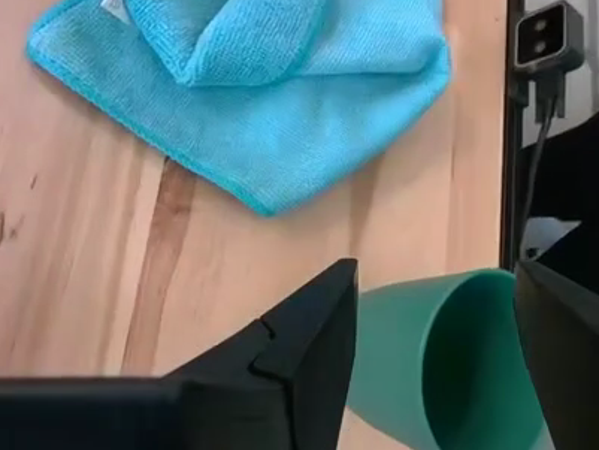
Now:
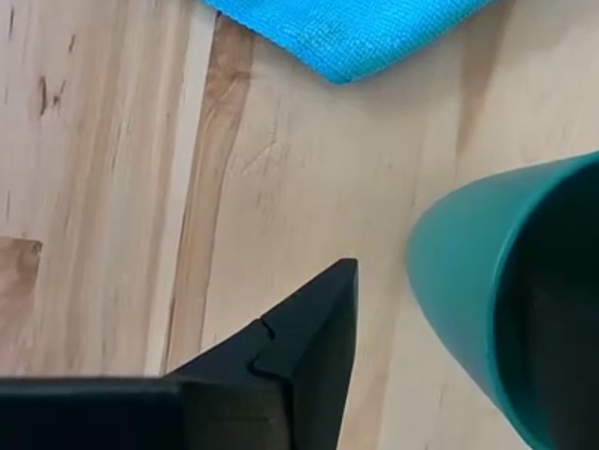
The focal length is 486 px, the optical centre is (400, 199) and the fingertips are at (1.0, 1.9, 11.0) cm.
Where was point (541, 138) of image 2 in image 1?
[406, 258]
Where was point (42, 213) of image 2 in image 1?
out of view
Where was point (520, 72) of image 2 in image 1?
[389, 208]
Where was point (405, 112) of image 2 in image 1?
[312, 239]
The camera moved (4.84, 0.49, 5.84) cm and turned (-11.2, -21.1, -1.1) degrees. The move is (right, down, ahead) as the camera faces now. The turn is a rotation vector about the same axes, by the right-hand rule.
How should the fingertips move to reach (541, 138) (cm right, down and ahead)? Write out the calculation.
Same point in image 1: (406, 258)
Lens distortion: small
Without the rotation = (406, 258) rotated by (11.2, 21.1, 1.1) degrees = (594, 164)
Disparity in x = 594 - 541 = 53 px
Pixels from centre = 594 - 400 = 194 px
Depth = (focal length × move right - pixels from centre × move ahead) / disparity = (486 × 4.84 - 194 × 5.84) / 53 = (2352.24 - 1132.96) / 53 = 1219.28 / 53 = 23.0 cm
Right of the camera = (x - centre x) × depth / focal length = (541 - 400) × 23.0 / 486 = 6.7 cm
Down from the camera = (y - centre y) × depth / focal length = (138 - 199) × 23.0 / 486 = -2.9 cm
Offset = (right, down, depth) - fingertips = (6.7, -2.9, 23.0) - (1.0, 1.9, 11.0) = (5.7, -4.8, 12.0) cm
Between the fingers? no
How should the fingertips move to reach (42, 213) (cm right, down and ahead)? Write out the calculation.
Same point in image 1: out of view, so can't triangulate
Estimated depth ≈ 17.0 cm
Right of the camera ≈ -12.7 cm
Down from the camera ≈ 0.5 cm
Offset = (right, down, depth) - fingertips = (-12.7, 0.5, 17.0) - (1.0, 1.9, 11.0) = (-13.7, -1.4, 6.0) cm
Between the fingers? no
